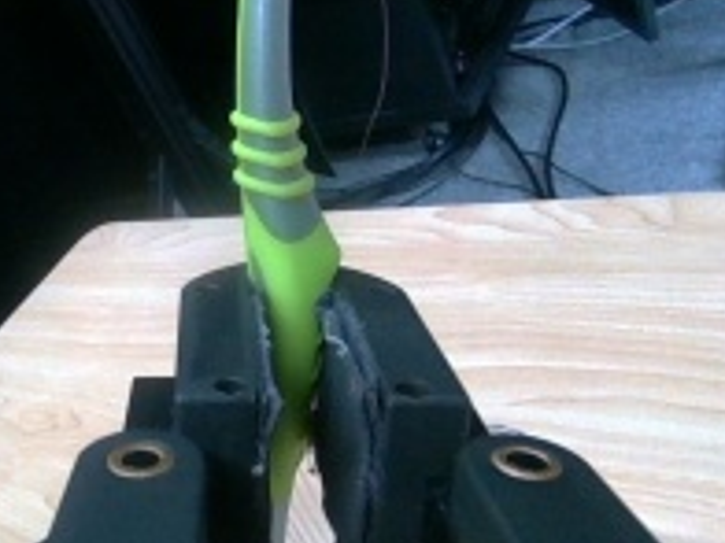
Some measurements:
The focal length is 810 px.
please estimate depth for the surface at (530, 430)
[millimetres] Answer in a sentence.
Seen from the camera, the surface at (530, 430) lies at a depth of 345 mm.
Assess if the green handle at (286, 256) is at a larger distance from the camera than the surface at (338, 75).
Nope
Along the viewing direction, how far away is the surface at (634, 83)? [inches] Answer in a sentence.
The surface at (634, 83) appears at a camera distance of 68.3 in.
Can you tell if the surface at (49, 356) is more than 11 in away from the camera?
Yep
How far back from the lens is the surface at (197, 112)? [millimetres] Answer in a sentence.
The surface at (197, 112) has a depth from the camera of 1700 mm.
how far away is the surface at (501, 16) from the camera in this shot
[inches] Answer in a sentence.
The z-distance from the camera to the surface at (501, 16) is 73.6 in.
